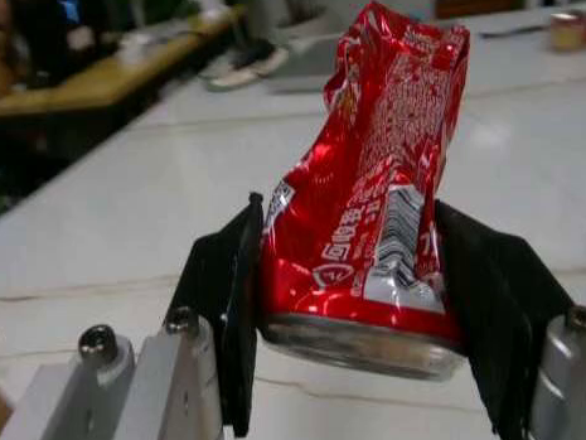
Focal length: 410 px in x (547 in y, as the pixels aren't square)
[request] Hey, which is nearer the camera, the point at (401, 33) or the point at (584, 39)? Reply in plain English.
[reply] That's the point at (401, 33).
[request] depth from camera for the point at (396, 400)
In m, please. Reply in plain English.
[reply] 0.262 meters.
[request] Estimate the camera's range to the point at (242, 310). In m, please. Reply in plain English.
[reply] 0.099 meters, roughly.
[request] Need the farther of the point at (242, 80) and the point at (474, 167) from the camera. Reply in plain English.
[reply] The point at (242, 80) is farther.
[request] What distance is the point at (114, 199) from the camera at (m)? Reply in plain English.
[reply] Roughly 0.619 meters from the viewpoint.
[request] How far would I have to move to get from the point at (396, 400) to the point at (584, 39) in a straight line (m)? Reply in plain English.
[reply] That's roughly 0.480 meters.
